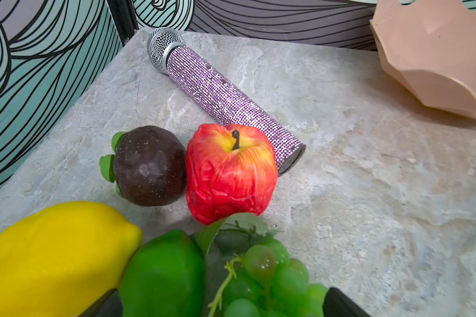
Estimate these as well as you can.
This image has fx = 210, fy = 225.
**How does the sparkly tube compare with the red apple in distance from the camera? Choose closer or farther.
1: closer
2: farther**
2

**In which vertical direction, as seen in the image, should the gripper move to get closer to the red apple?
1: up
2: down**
1

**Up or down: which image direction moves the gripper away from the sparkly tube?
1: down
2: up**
1

